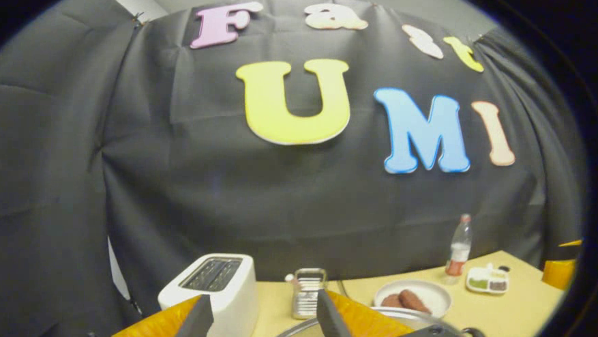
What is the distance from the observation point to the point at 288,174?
0.610 m

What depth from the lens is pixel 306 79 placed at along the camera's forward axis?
0.662 m

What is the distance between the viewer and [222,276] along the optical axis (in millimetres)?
312

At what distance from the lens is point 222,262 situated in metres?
0.374

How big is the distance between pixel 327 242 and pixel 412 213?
0.297 metres

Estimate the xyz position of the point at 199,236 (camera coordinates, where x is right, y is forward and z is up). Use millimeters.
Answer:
(-295, 572, -227)

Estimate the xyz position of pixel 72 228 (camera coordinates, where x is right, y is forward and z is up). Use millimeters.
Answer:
(-633, 340, -163)

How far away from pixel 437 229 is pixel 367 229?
0.279 m

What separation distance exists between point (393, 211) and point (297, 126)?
0.408m

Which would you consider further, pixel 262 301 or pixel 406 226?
pixel 406 226

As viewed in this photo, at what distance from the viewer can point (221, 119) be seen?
2.011 feet

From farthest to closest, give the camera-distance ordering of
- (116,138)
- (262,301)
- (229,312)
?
(116,138) → (262,301) → (229,312)

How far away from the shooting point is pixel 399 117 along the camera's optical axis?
2.177ft

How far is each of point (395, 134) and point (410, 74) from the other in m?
0.320

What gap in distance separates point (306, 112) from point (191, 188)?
1.404 ft

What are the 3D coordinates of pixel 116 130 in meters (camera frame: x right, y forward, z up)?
(-0.615, 0.555, 0.185)

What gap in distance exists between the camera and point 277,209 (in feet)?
1.961

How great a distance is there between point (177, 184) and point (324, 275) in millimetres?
505

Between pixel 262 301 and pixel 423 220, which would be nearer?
pixel 262 301

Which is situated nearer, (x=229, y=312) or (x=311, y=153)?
(x=229, y=312)

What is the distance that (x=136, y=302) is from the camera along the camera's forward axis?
19.43 inches

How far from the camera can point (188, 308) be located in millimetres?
93

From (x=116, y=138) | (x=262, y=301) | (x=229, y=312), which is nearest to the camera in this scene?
(x=229, y=312)
